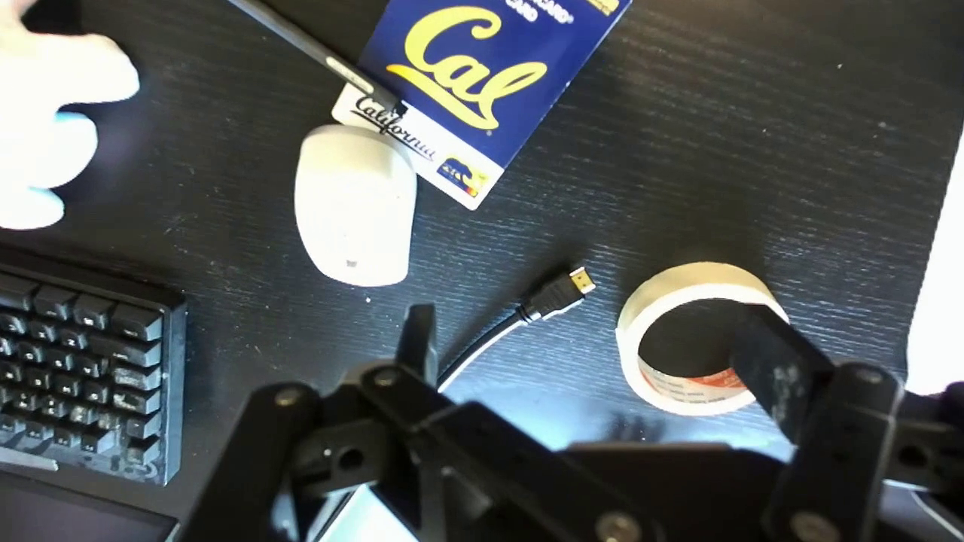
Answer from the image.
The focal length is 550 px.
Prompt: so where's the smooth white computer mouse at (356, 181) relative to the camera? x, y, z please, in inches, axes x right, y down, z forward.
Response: (-2.6, -1.8, 11.0)

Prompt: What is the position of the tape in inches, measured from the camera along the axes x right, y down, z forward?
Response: (5.6, 3.0, 13.5)

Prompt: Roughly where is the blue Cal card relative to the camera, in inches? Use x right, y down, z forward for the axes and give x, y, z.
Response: (-0.1, -4.2, 10.8)

